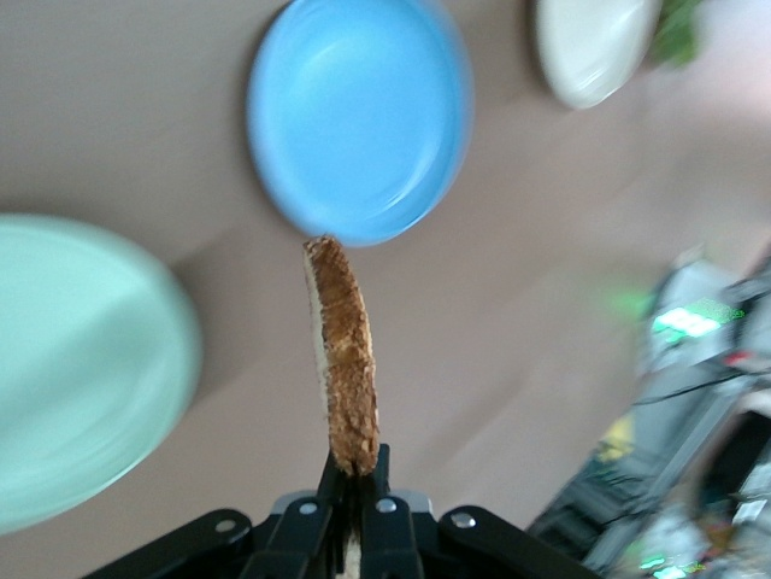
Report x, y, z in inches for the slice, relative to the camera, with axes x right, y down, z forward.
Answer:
(-0.6, 0.4, 5.5)
